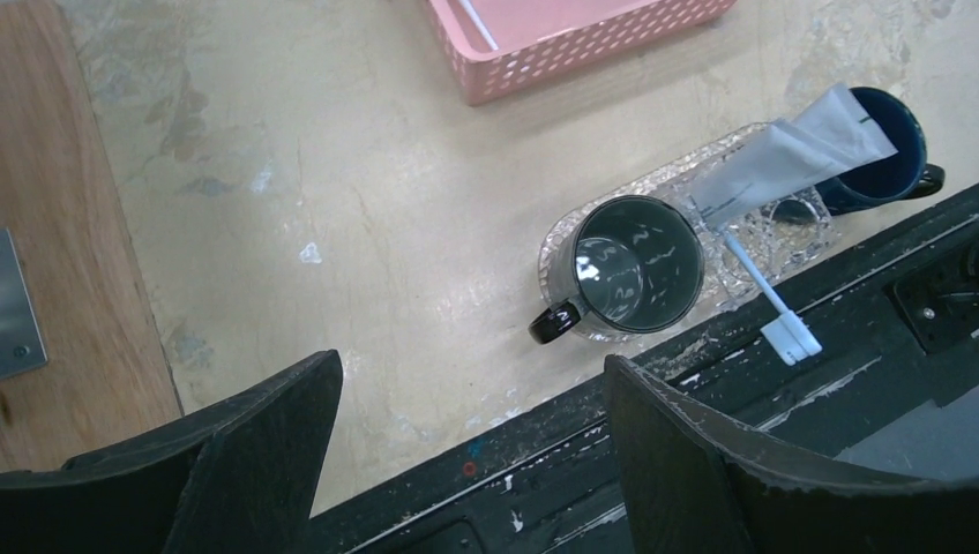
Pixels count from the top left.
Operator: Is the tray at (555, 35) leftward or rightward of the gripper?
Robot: right
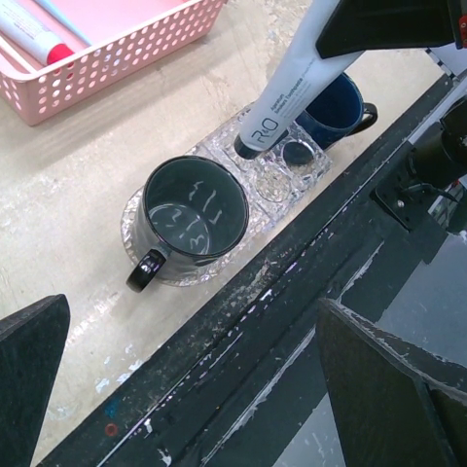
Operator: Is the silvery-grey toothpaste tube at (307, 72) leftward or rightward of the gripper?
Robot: right
